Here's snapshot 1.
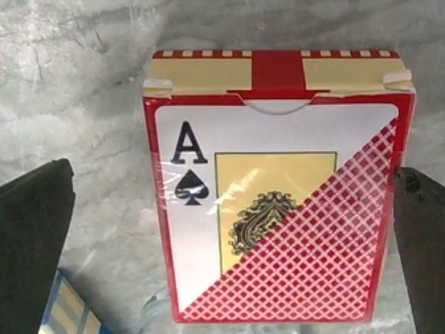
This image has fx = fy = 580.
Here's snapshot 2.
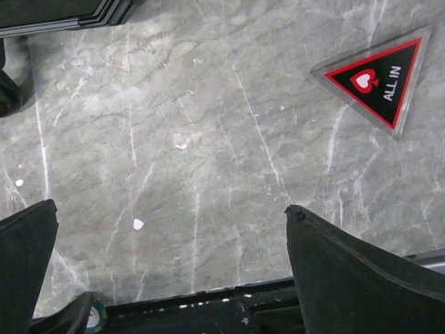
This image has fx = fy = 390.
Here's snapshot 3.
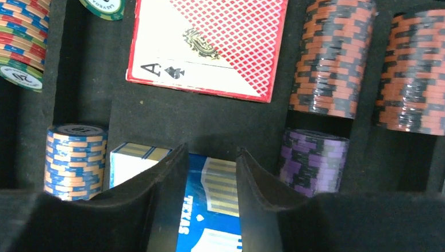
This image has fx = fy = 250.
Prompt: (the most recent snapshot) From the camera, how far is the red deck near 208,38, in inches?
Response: approximately 5.8 in

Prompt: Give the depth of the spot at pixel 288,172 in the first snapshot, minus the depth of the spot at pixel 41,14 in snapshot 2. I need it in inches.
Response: -2.3 in

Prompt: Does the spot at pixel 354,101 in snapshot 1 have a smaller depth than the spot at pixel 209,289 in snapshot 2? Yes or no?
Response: yes

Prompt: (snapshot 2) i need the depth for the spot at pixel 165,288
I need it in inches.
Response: approximately 13.1 in

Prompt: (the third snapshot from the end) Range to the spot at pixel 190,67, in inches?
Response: approximately 5.7 in

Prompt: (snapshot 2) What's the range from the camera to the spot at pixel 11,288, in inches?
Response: approximately 4.2 in

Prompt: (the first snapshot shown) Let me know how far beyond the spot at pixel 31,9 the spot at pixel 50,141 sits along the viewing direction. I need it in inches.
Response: approximately 1.1 in

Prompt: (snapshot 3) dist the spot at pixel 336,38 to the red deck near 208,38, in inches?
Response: approximately 2.8 in

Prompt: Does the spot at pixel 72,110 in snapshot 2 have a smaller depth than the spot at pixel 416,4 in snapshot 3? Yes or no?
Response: no

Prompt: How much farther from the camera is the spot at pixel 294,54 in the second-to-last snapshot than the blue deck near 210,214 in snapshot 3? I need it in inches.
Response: 3.8 in

